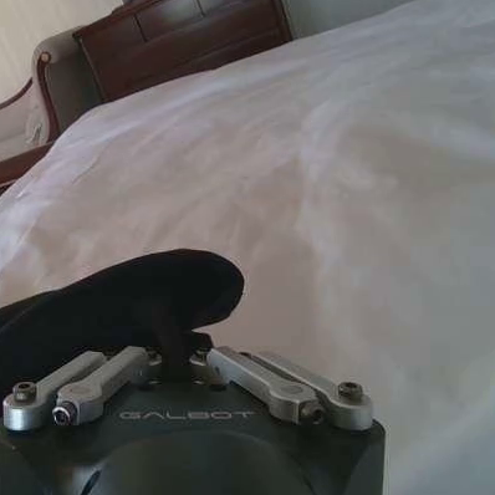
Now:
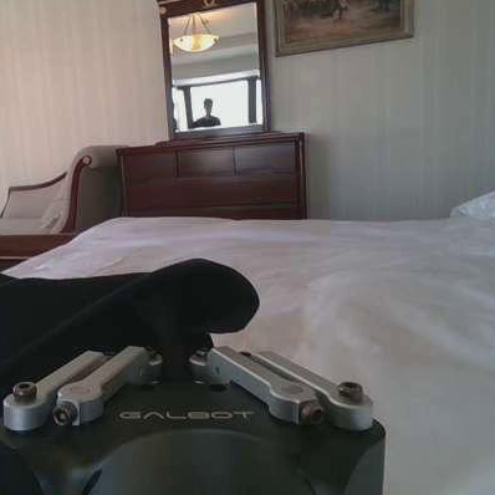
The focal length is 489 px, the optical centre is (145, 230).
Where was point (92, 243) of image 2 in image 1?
[69, 147]
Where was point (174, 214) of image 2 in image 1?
[155, 82]
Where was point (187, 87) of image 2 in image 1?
out of view
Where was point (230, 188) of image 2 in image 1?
[204, 34]
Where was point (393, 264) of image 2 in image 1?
[392, 66]
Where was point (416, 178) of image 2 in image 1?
out of view
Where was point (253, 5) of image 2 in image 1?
out of view
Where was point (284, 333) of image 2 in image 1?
[282, 194]
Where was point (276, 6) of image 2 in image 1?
out of view
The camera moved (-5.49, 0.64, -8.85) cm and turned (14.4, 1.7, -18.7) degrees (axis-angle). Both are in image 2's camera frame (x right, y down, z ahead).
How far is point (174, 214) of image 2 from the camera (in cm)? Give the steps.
Same point in image 1: (155, 82)
Lens distortion: small
Corrected for the turn = (155, 82) rotated by (-14.4, -1.7, 18.7) degrees = (166, 215)
Disparity in x = 166 - 174 = -8 px, too small to triangulate
Depth ~ 308.0 cm
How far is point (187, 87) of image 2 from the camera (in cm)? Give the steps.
Same point in image 1: out of view, so can't triangulate
Depth ~ 337.8 cm
